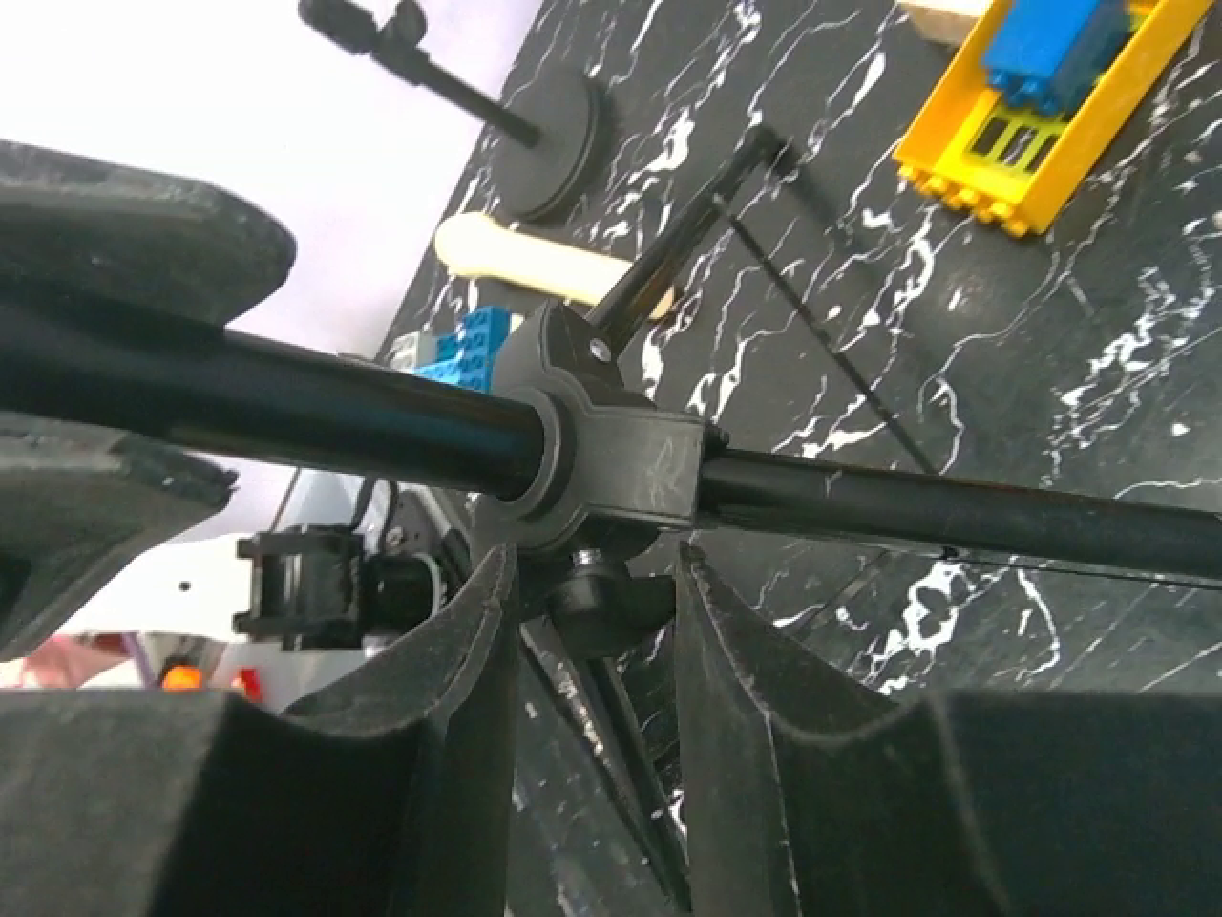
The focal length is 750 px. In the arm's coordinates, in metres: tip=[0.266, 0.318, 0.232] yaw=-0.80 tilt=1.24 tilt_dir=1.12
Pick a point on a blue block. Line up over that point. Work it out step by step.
Blue block: pixel (1045, 58)
Going straight down, the gripper lands at: (604, 565)
Gap right in the image ≈ 0.055 m
Gap up in the image ≈ 0.204 m
Image right, in the arm's axes = (cos(yaw), sin(yaw)) = (cos(-0.80), sin(-0.80)) = (0.697, -0.717)
Image up, in the arm's axes = (-sin(yaw), cos(yaw)) = (0.717, 0.697)
Move = gap right · image right + gap up · image up = 0.055 · (0.697, -0.717) + 0.204 · (0.717, 0.697) = (0.185, 0.103) m
Goal = tip + move = (0.266, 0.318) + (0.185, 0.103) = (0.451, 0.421) m
Distance to move = √(0.185² + 0.103²) = 0.212 m
Lined up before moving (within 0.02 m)? 0.212 ≥ 0.02, so no
